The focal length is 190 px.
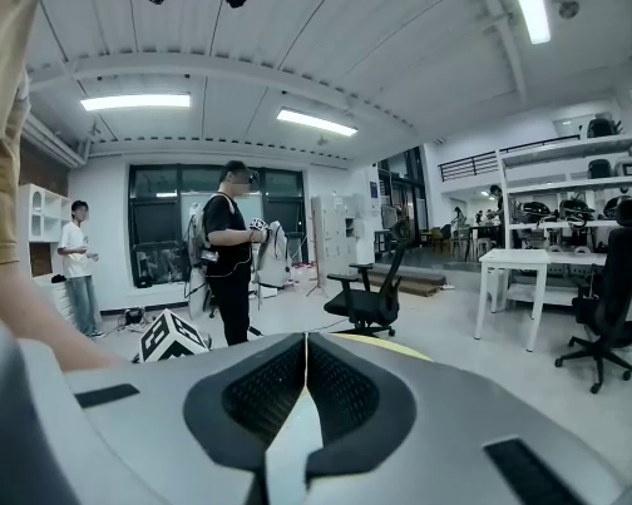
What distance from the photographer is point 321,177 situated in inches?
187.46

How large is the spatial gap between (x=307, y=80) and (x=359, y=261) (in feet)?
12.722

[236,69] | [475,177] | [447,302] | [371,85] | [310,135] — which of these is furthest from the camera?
[475,177]

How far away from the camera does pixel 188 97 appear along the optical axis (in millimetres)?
1477

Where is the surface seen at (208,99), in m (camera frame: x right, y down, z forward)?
(-1.520, -2.185, 2.010)

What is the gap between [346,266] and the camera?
14.914 ft

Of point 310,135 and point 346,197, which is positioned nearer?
point 310,135

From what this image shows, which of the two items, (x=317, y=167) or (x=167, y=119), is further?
(x=317, y=167)

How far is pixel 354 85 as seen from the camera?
6.854ft

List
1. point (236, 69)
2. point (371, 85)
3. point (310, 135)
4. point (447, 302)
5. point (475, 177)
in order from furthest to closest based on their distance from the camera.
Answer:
point (475, 177)
point (310, 135)
point (447, 302)
point (371, 85)
point (236, 69)

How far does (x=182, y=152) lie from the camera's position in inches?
121.82

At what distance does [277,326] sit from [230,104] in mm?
3304

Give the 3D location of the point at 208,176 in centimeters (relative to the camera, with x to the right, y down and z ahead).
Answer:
(-241.0, -171.2, 372.3)

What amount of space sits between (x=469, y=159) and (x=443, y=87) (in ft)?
12.191

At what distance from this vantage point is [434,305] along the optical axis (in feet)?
8.630

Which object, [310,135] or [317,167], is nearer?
[310,135]

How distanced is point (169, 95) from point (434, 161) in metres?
6.693

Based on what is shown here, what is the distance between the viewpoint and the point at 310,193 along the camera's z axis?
461.9 cm

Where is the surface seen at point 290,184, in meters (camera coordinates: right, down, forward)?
(-0.651, -1.731, 4.647)

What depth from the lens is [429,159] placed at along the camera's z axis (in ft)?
16.928

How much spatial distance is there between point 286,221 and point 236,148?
6.734 feet

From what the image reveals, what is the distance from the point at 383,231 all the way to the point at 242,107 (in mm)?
4763

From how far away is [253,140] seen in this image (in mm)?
3474
